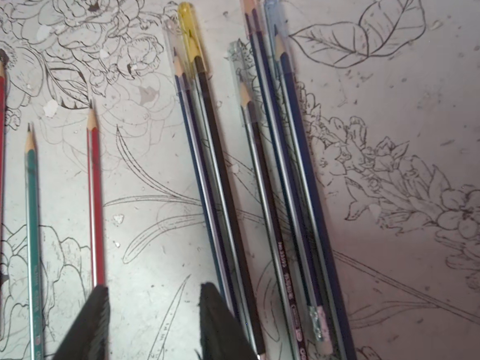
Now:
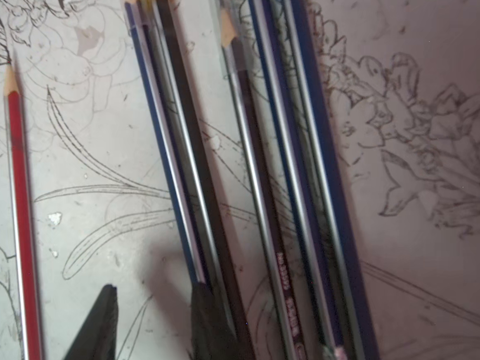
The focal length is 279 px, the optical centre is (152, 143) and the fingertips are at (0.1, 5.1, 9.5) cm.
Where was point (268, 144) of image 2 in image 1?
[271, 171]
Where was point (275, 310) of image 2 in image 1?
[277, 283]
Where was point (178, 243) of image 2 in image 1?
[207, 238]
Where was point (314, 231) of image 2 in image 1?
[302, 230]
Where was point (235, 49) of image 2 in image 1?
[249, 108]
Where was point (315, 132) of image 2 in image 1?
[301, 164]
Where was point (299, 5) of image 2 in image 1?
[290, 84]
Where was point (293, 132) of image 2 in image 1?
[288, 163]
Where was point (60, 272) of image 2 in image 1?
[121, 258]
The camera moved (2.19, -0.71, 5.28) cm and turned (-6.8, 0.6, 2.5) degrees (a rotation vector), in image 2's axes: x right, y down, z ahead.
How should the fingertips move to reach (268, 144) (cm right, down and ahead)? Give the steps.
Match in image 1: (271, 171)
Lens distortion: small, but non-square pixels can throw off triangulation
Depth by eye ≈ 10.2 cm
Right of the camera = (x - centre x) * depth / focal length = (268 - 152) * 10.2 / 279 = 4.2 cm
Down from the camera = (y - centre y) * depth / focal length = (144 - 143) * 10.2 / 279 = 0.0 cm
From the fingertips = (right, down, depth) - fingertips = (4.2, 0.0, 10.2) - (0.1, 5.1, 9.5) = (4.1, -5.1, 0.7) cm
Would the fingertips close on that exact spot? no
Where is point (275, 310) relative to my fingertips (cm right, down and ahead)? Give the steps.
Match in image 1: (277, 283)
Lens distortion: small
Without the rotation = (277, 283) rotated by (6.8, -0.6, -2.5) degrees = (273, 238)
Shift in y = 238 - 310 = -72 px
Pixels from centre = 238 - 143 = 95 px
Depth = (focal length * move down - pixels from centre * move ahead) / shift = (279 * (-0.71) - 95 * 5.28) / (-72) = (-198.09 - 501.6) / (-72) = -699.69 / (-72) = 9.7 cm
Right of the camera ≈ 4.3 cm
Down from the camera ≈ 5.5 cm
From the fingertips = (right, down, depth) - fingertips = (4.3, 5.5, 9.7) - (0.1, 5.1, 9.5) = (4.2, 0.4, 0.2) cm
Would the fingertips close on that exact spot? maybe
